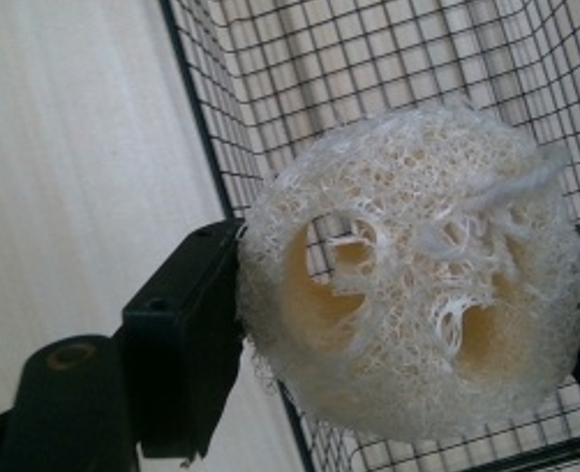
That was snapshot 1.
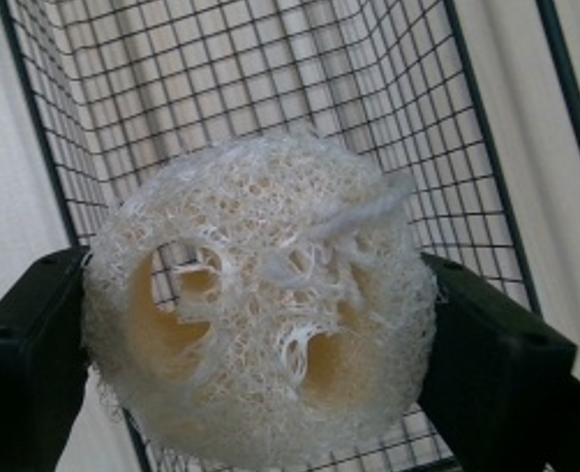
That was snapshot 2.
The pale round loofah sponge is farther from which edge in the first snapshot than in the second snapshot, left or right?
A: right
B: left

B

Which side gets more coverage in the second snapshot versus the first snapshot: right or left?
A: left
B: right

B

